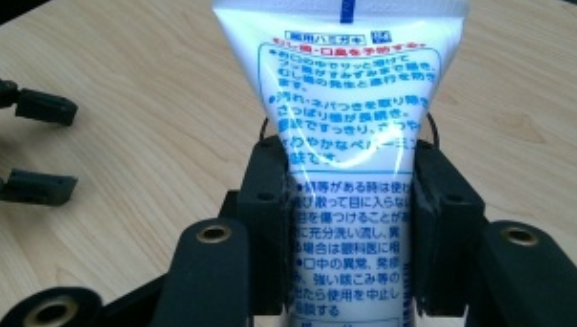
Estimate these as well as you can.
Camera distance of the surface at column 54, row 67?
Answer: 39.9 cm
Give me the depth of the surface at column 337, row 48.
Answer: 9.5 cm
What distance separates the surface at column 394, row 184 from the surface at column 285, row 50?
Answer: 3.9 cm
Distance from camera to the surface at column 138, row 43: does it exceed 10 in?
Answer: yes
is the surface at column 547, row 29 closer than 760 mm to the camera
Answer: yes
